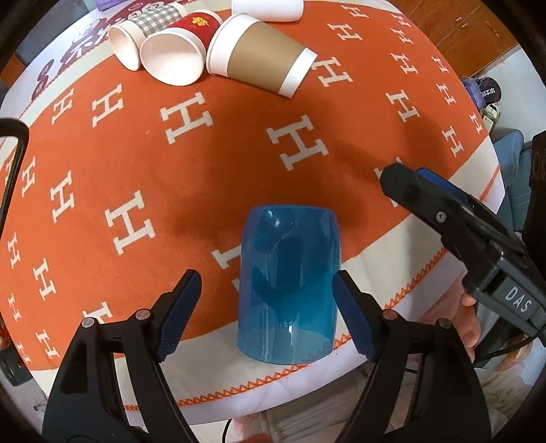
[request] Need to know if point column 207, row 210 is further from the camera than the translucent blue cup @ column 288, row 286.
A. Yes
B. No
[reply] A
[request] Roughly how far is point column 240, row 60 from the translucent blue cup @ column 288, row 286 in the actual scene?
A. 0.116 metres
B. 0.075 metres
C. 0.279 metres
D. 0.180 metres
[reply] D
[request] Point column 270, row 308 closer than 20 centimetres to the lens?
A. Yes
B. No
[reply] A
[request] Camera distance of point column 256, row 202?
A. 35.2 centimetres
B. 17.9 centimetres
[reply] B
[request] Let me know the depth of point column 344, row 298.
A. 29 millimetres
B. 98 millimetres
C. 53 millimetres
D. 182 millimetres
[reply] B
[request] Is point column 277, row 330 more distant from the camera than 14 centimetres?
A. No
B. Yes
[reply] A
